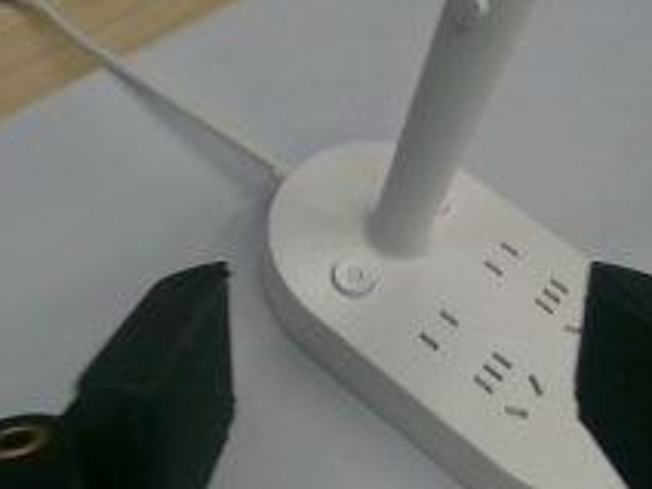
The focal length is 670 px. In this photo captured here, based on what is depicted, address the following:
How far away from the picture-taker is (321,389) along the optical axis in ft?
0.826

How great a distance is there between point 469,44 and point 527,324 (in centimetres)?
11.4

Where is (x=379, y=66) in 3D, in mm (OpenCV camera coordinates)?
(29, -95, 361)

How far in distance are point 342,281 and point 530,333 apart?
0.072 meters

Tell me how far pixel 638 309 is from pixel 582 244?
24.0 cm

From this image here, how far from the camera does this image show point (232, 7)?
1.213 feet

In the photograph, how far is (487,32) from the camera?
0.557 feet

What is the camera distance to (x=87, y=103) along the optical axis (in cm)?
31.6

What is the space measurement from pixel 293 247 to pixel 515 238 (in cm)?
9.0

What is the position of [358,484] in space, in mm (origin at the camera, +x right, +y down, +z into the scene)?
(12, 85, 233)

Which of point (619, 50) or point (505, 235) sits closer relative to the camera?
point (505, 235)

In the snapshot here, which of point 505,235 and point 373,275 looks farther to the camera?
point 505,235

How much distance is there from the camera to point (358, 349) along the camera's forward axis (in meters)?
0.231

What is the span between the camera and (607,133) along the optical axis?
0.357 metres

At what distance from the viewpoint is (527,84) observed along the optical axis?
37.0 cm

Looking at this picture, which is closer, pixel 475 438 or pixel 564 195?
pixel 475 438

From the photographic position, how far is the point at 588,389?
0.098 metres
